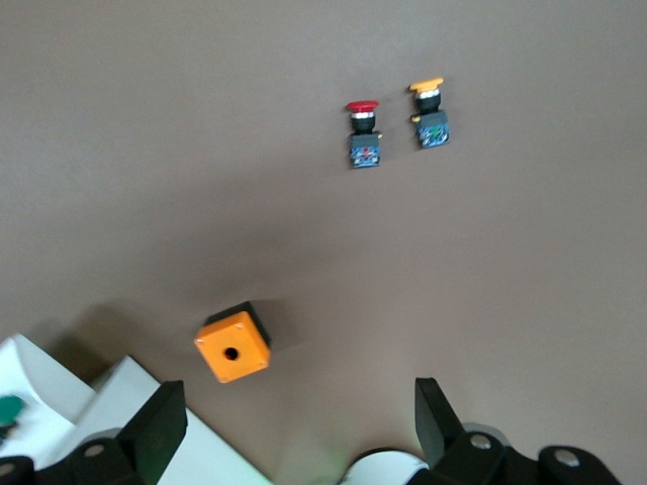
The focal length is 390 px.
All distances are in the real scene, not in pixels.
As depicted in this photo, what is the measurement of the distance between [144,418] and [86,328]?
0.554m

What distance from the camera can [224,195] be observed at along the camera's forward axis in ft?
1.698

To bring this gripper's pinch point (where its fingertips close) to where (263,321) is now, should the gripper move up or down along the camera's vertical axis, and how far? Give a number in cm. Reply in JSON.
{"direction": "down", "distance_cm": 5.6}

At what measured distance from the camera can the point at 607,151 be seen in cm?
50.8

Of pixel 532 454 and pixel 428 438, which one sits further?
pixel 532 454

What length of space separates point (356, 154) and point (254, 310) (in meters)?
0.270

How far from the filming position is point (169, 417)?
0.441 feet

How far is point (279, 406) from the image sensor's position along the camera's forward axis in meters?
0.636

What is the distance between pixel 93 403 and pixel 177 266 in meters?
0.200

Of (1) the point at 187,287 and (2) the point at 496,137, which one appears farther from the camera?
(1) the point at 187,287

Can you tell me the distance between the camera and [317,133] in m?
0.494

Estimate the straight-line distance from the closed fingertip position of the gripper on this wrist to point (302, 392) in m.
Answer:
0.497

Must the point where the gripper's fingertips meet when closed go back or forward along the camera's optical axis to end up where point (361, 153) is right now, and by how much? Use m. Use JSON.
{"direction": "forward", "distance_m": 0.312}

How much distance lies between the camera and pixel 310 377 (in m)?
0.618

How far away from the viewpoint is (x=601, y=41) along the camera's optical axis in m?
0.464

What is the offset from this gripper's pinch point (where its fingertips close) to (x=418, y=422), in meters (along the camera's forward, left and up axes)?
(-0.016, -0.046, -0.008)

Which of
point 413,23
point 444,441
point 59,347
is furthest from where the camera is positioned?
point 59,347

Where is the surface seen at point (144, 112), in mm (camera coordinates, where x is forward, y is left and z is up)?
(481, 225, 163)

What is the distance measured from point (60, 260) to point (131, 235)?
0.112 m

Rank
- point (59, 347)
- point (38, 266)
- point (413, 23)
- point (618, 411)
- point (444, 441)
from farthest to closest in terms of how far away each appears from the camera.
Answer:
point (618, 411) > point (59, 347) > point (38, 266) > point (413, 23) > point (444, 441)

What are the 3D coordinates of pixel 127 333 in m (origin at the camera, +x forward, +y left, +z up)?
(0.584, 0.297, -0.135)

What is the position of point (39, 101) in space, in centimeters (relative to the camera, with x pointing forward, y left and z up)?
(47.4, 35.0, 17.5)

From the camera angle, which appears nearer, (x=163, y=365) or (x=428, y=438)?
(x=428, y=438)

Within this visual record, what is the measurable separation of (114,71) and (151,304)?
31.3 cm

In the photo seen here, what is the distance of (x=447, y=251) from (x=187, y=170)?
36.8 centimetres

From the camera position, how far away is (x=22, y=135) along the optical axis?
48.6 cm

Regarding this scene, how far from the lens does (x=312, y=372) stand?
0.615 metres
